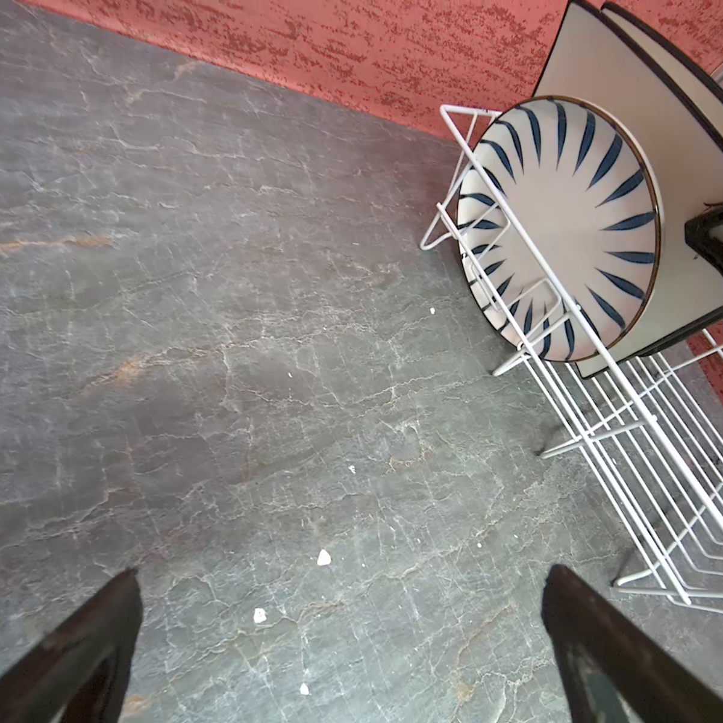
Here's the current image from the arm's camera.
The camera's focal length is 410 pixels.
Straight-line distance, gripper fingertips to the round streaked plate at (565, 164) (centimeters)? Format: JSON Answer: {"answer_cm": 33.2}
